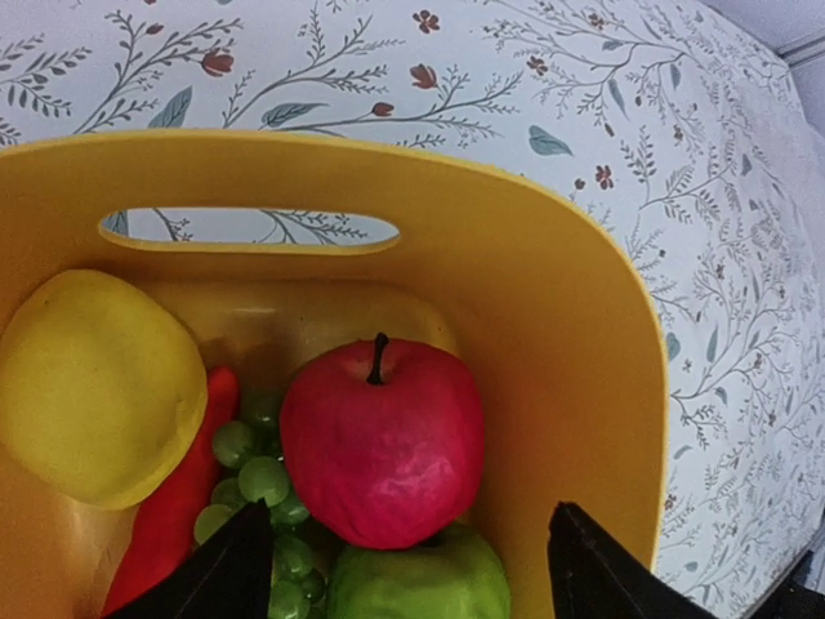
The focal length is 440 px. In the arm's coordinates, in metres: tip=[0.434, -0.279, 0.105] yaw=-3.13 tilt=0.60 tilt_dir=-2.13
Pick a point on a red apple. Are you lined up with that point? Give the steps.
Red apple: at (380, 439)
Where the gripper would land if it went straight down: (374, 485)
Error right in the image ≈ 0.002 m
Error up in the image ≈ 0.014 m
Image right, in the arm's axes = (cos(yaw), sin(yaw)) = (cos(-3.13), sin(-3.13)) = (-1.000, -0.012)
Image up, in the arm's axes = (-sin(yaw), cos(yaw)) = (0.012, -1.000)
Move = error right × image right + error up × image up = 0.002 × (-1.000, -0.012) + 0.014 × (0.012, -1.000) = (-0.002, -0.014) m
Target = tip + move = (0.434, -0.279) + (-0.002, -0.014) = (0.432, -0.293) m
Length of the move = √((-0.002)² + (-0.014)²) = 0.014 m
Lined up (within 0.02 m)? 0.014 < 0.02, so yes
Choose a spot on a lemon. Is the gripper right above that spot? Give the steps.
Lemon: at (97, 387)
Where the gripper would land if it went straight down: (374, 485)
Error right in the image ≈ -0.078 m
Error up in the image ≈ 0.030 m
Image right, in the arm's axes = (cos(yaw), sin(yaw)) = (cos(-3.13), sin(-3.13)) = (-1.000, -0.012)
Image up, in the arm's axes = (-sin(yaw), cos(yaw)) = (0.012, -1.000)
Move = error right × image right + error up × image up = -0.078 × (-1.000, -0.012) + 0.030 × (0.012, -1.000) = (0.078, -0.029) m
Target = tip + move = (0.434, -0.279) + (0.078, -0.029) = (0.512, -0.308) m
Length of the move = √(0.078² + (-0.029)²) = 0.083 m
Lined up (within 0.02 m)? 0.083 ≥ 0.02, so no
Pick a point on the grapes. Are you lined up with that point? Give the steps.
Grapes: at (252, 479)
Where the gripper would land if it went straight down: (374, 485)
Error right in the image ≈ -0.036 m
Error up in the image ≈ -0.006 m
Image right, in the arm's axes = (cos(yaw), sin(yaw)) = (cos(-3.13), sin(-3.13)) = (-1.000, -0.012)
Image up, in the arm's axes = (-sin(yaw), cos(yaw)) = (0.012, -1.000)
Move = error right × image right + error up × image up = -0.036 × (-1.000, -0.012) + (-0.006) × (0.012, -1.000) = (0.036, 0.006) m
Target = tip + move = (0.434, -0.279) + (0.036, 0.006) = (0.470, -0.273) m
Length of the move = √(0.036² + 0.006²) = 0.036 m
Lined up (within 0.02 m)? 0.036 ≥ 0.02, so no
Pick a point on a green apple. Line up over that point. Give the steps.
Green apple: at (401, 580)
Where the gripper would land if it went straight down: (374, 485)
Error right in the image ≈ 0.011 m
Error up in the image ≈ -0.041 m
Image right, in the arm's axes = (cos(yaw), sin(yaw)) = (cos(-3.13), sin(-3.13)) = (-1.000, -0.012)
Image up, in the arm's axes = (-sin(yaw), cos(yaw)) = (0.012, -1.000)
Move = error right × image right + error up × image up = 0.011 × (-1.000, -0.012) + (-0.041) × (0.012, -1.000) = (-0.011, 0.041) m
Target = tip + move = (0.434, -0.279) + (-0.011, 0.041) = (0.423, -0.238) m
Length of the move = √((-0.011)² + 0.041²) = 0.042 m
Lined up before moving (within 0.02 m)? 0.042 ≥ 0.02, so no
